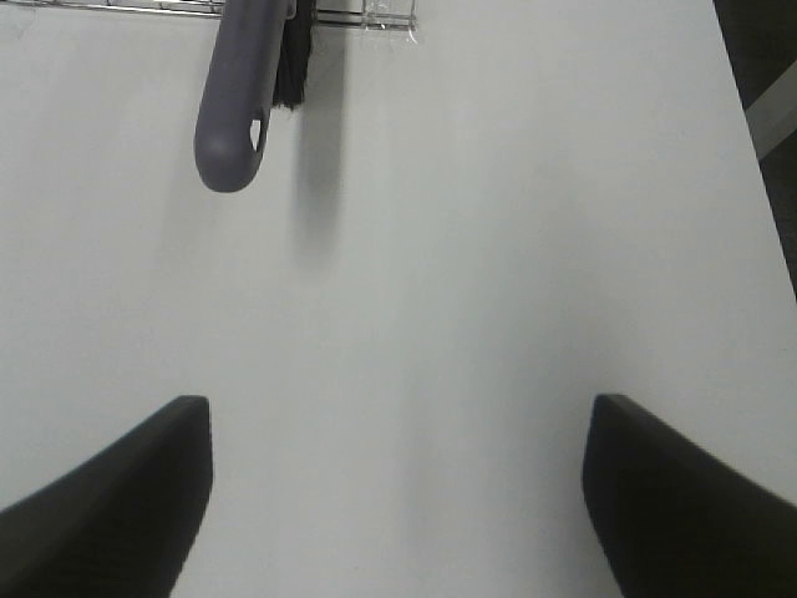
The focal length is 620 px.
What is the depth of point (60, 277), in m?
0.366
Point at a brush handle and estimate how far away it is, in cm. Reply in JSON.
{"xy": [242, 75], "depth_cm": 28.1}
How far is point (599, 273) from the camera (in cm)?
40.9
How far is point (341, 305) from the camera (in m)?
0.379
